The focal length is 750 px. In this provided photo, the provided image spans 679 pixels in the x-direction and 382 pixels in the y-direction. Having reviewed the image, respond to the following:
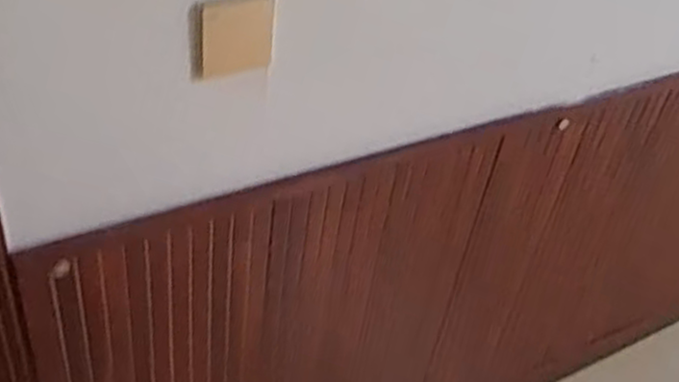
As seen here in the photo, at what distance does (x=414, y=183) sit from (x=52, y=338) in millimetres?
546

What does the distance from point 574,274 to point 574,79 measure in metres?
0.563

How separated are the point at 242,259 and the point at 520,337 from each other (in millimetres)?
862

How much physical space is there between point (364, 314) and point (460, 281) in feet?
0.713

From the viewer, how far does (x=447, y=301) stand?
143.3 cm

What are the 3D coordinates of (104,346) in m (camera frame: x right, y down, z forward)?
(-0.303, 0.201, 0.968)

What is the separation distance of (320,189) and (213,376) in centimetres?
35.0

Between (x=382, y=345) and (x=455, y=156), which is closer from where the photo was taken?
(x=455, y=156)

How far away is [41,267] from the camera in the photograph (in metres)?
0.851

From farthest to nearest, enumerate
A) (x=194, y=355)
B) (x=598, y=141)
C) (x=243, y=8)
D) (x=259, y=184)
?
(x=598, y=141) > (x=194, y=355) > (x=259, y=184) > (x=243, y=8)

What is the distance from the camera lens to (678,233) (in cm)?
173.4

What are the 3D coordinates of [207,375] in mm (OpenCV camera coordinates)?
(-199, 278, 1134)

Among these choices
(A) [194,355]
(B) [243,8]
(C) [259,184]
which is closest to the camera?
(B) [243,8]

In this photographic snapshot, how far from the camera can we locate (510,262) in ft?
4.759

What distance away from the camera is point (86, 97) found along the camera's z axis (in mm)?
804

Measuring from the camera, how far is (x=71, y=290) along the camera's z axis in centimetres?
88.9

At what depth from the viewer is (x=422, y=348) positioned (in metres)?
1.505

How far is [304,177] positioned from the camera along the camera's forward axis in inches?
39.59

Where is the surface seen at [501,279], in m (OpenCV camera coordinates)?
(0.316, 0.173, 1.476)

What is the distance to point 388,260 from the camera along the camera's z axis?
1.218m

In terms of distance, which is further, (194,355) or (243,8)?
(194,355)

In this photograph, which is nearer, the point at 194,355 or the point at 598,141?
the point at 194,355

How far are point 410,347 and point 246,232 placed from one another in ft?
1.964
